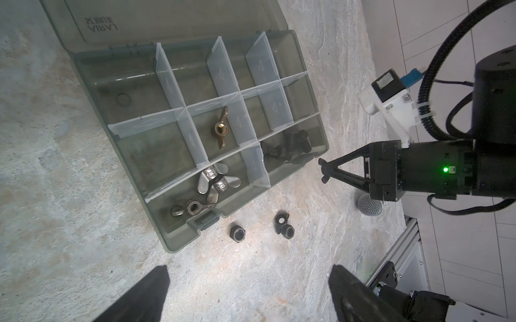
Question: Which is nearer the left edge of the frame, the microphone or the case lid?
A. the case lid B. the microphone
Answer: A.

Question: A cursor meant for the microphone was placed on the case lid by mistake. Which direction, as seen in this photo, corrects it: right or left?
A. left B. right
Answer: B.

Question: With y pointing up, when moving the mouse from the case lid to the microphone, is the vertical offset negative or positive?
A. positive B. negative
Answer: B.

